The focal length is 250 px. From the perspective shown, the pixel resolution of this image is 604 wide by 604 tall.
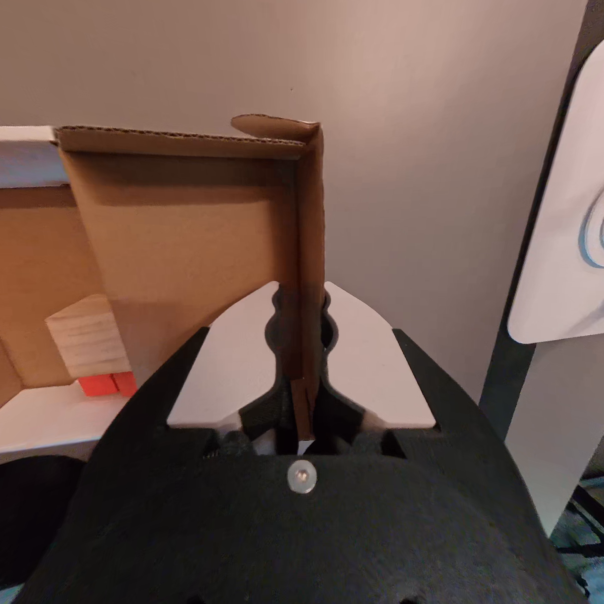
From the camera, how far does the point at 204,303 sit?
130 mm

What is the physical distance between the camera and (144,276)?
12.1cm

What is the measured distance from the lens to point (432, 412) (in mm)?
66

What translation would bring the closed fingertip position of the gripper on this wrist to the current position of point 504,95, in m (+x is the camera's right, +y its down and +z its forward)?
(0.131, -0.125, 0.019)

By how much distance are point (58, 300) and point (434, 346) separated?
293mm

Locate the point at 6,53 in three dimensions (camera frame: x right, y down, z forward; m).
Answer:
(-0.146, -0.123, 0.125)

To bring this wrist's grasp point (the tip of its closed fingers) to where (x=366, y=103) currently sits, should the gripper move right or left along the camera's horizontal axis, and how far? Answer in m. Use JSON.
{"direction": "right", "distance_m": 0.040}

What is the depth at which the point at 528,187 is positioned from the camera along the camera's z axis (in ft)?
0.622

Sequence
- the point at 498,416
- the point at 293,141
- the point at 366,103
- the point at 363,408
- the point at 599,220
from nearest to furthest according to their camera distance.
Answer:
1. the point at 363,408
2. the point at 293,141
3. the point at 366,103
4. the point at 599,220
5. the point at 498,416

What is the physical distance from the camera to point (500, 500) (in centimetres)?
5.0

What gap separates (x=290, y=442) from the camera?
151 millimetres

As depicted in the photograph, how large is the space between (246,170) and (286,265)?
0.046 meters

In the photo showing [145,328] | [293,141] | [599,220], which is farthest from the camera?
[599,220]

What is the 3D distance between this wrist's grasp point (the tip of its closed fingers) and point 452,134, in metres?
0.146

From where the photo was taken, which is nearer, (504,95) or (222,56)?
(222,56)

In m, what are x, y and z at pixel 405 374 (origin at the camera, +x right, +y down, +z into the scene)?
(0.031, 0.022, 0.077)

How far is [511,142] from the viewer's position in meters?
0.175

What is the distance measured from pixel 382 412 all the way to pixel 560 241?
0.811 feet

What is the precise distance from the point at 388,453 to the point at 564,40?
263 millimetres

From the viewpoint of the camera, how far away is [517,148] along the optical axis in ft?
0.584

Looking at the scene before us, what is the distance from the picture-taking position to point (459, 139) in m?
0.170

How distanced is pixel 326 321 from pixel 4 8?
210mm

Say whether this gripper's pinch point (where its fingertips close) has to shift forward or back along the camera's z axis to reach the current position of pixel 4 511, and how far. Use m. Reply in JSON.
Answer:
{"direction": "forward", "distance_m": 0.057}

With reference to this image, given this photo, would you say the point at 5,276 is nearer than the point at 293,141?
No

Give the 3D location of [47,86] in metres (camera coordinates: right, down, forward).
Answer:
(-0.132, -0.112, 0.131)

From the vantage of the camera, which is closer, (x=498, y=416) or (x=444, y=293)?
(x=444, y=293)

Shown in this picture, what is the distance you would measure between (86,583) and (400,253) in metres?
0.206
